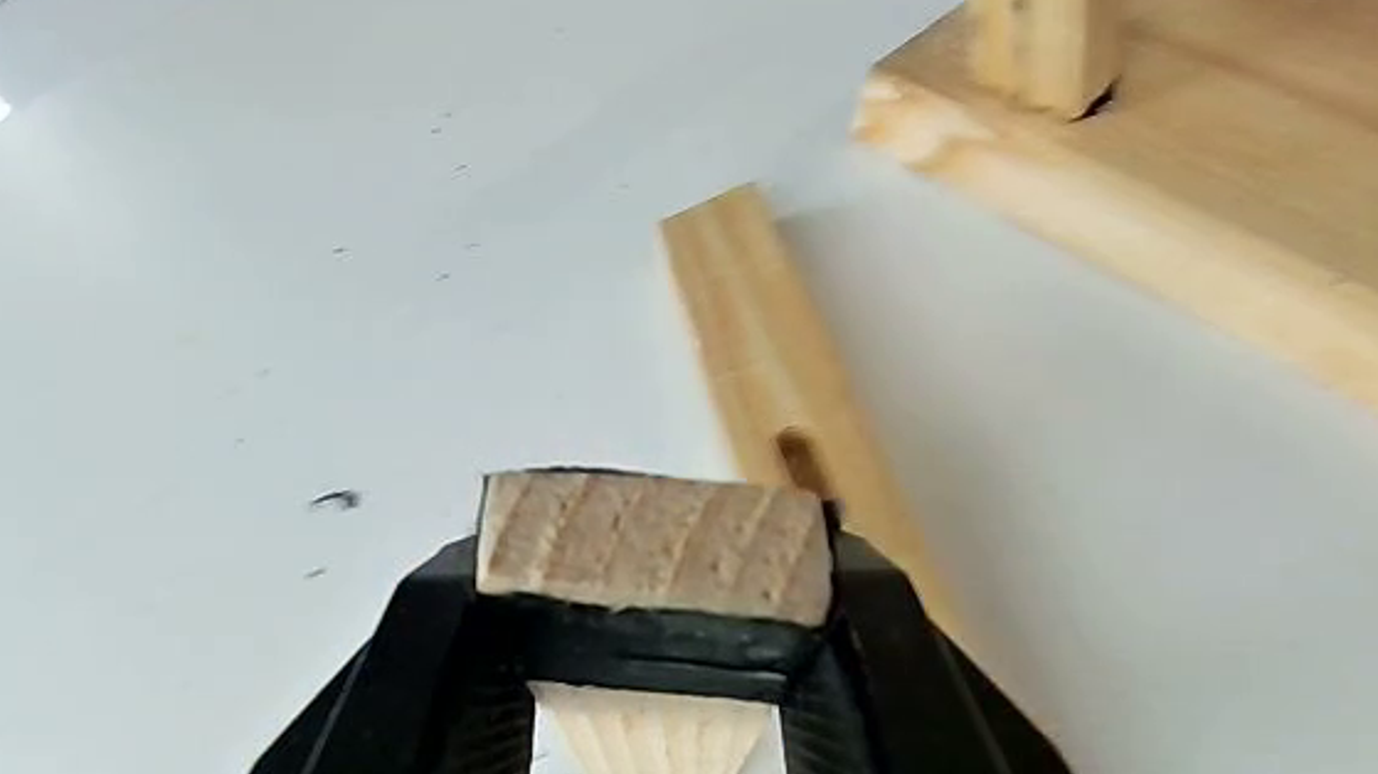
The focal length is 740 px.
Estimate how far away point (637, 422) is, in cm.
20.5
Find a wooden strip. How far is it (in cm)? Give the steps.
Location: (770, 363)
Edge pixels: (741, 464), (860, 410)
Span in the image = √((860 − 741)² + (464 − 410)²) = 131 px
Actual span ≈ 3.1 cm
Depth = focal length × actual span / span in the image = 740 × 3.1 / 131 = 17.5 cm
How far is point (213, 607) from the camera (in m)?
0.199
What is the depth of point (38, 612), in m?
0.208
